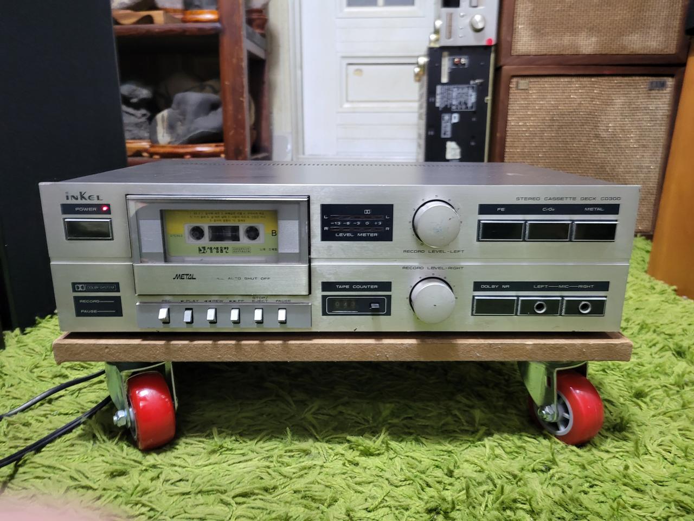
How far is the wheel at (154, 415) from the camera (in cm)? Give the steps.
Endpoints: (147, 371), (157, 447)
Physical size ≈ 6.5 cm
Size in pixels = sqrt((157 - 147)^2 + (447 - 371)^2) = 77 px
Focal length ≈ 520 px
Depth = focal length * physical size / size in pixels = 520 * 6.5 / 77 = 43.9 cm
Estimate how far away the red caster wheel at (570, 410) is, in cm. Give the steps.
Endpoints: (533, 404), (584, 444)
Physical size ≈ 5.6 cm
Size in pixels = sqrt((584 - 533)^2 + (444 - 404)^2) = 65 px
Depth = focal length * physical size / size in pixels = 520 * 5.6 / 65 = 44.8 cm
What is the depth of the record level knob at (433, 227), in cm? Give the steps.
Endpoints: (436, 200), (436, 248)
Physical size ≈ 3.6 cm
Size in pixels = 248 - 200 = 48 px
Depth = focal length * physical size / size in pixels = 520 * 3.6 / 48 = 39.0 cm
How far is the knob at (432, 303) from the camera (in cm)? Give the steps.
Endpoints: (432, 277), (432, 324)
Physical size ≈ 3.5 cm
Size in pixels = 324 - 277 = 47 px
Depth = focal length * physical size / size in pixels = 520 * 3.5 / 47 = 38.7 cm
